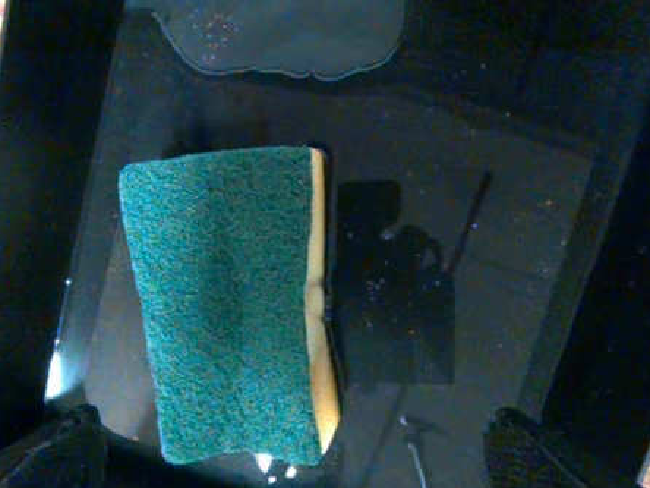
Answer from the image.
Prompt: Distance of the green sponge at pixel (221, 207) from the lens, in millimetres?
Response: 133

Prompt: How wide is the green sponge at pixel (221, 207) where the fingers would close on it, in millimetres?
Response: 52

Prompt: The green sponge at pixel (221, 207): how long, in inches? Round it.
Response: 3

